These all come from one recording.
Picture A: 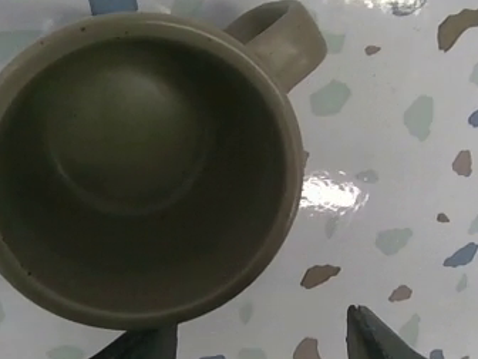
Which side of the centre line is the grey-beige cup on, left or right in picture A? left
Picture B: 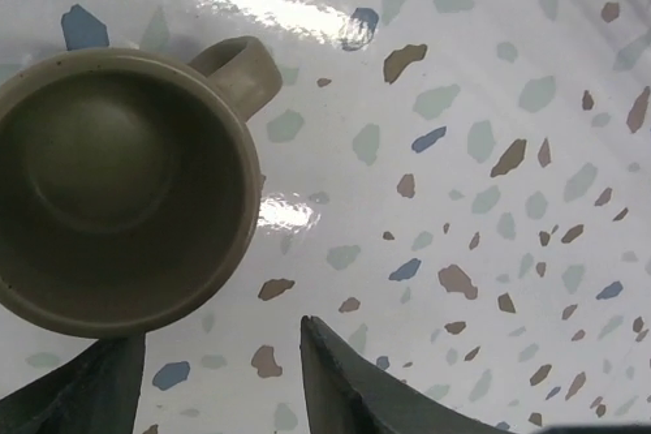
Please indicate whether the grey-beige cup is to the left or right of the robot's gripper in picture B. left
